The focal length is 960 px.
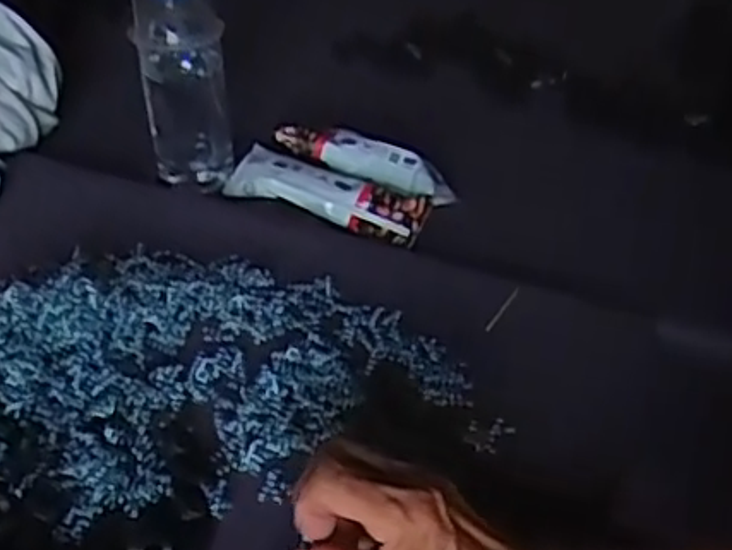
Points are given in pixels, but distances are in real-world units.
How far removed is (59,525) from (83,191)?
0.29 metres

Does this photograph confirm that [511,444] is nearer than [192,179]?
Yes

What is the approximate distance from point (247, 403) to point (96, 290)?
121mm

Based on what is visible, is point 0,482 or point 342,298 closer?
point 0,482

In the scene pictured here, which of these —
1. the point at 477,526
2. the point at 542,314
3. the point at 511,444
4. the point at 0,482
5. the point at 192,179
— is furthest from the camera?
the point at 192,179

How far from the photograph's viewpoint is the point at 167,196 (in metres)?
0.70

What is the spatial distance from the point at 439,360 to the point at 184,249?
0.21 m

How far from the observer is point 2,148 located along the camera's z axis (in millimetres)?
727

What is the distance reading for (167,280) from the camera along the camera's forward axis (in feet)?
2.02

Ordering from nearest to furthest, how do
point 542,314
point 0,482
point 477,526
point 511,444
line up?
point 477,526 → point 0,482 → point 511,444 → point 542,314

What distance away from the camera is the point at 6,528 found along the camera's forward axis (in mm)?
464

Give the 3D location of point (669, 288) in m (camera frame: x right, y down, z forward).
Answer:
(0.265, 0.012, 0.830)

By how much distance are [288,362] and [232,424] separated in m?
0.05

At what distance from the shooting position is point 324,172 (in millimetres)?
711

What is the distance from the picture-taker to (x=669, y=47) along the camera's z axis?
33.71 inches

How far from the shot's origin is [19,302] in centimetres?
57.5

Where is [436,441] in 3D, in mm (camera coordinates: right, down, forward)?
(39, 92, 525)

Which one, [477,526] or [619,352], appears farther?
[619,352]

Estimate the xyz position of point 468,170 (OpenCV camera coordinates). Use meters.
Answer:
(0.104, -0.105, 0.970)

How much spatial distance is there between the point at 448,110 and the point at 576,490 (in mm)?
485

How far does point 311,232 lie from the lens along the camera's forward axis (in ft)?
2.25

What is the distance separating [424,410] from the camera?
54.8cm

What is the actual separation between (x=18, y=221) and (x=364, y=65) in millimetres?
390
